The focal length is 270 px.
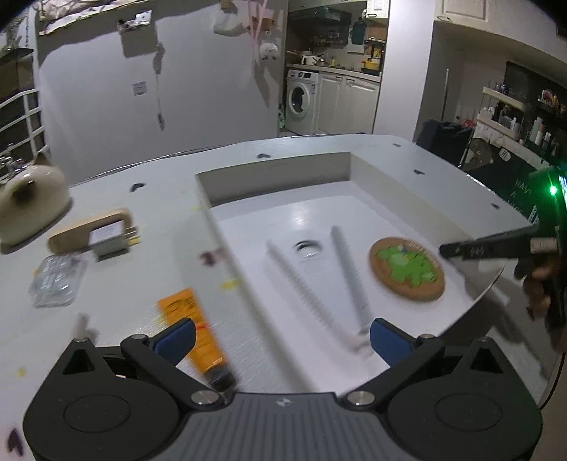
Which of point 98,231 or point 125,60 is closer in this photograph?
point 98,231

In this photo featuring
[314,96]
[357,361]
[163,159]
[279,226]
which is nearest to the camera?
[357,361]

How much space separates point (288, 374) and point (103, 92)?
4.008ft

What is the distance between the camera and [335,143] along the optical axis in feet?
2.003

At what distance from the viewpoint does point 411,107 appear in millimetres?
1526

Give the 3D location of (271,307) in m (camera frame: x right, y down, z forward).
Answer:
(-0.011, 0.045, 0.243)

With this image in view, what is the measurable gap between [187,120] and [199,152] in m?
0.688

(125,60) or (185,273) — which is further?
(125,60)

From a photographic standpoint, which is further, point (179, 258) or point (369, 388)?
point (179, 258)

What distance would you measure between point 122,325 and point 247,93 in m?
1.200

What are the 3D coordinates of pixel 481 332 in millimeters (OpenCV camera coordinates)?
(221, 82, 227)

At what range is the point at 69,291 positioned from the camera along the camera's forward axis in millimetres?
232

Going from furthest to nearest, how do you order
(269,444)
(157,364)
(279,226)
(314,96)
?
(314,96)
(279,226)
(157,364)
(269,444)

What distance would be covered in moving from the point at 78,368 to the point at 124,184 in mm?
448

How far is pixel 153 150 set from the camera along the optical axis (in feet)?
3.411

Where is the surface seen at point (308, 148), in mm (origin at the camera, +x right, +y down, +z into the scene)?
(57, -248, 563)

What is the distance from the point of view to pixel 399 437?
44 millimetres

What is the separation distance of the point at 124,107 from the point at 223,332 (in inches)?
44.71

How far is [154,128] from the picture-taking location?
977mm

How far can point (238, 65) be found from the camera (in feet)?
3.126

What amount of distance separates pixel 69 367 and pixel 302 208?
0.338 metres

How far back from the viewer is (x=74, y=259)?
0.874 feet

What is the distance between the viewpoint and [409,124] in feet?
5.258
